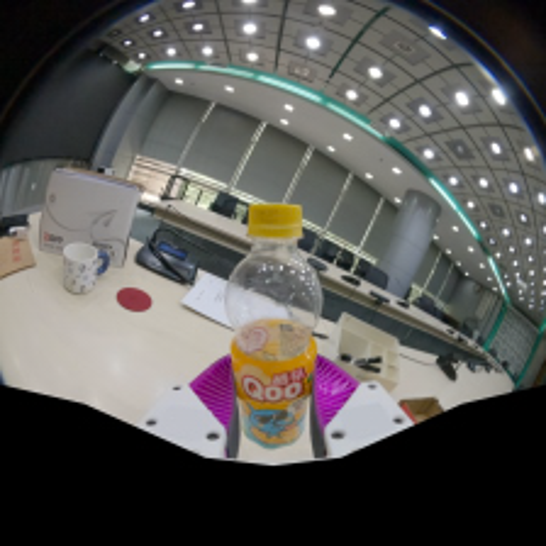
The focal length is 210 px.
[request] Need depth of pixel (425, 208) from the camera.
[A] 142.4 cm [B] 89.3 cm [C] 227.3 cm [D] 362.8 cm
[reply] D
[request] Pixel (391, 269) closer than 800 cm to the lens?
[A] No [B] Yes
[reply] B
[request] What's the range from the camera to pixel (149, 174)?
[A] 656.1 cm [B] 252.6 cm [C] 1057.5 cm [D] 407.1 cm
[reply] D
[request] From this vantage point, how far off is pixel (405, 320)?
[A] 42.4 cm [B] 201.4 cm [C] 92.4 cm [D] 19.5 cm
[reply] B
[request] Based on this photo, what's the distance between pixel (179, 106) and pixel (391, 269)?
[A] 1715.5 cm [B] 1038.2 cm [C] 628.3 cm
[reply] C
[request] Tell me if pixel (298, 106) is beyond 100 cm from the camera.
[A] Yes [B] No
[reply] A
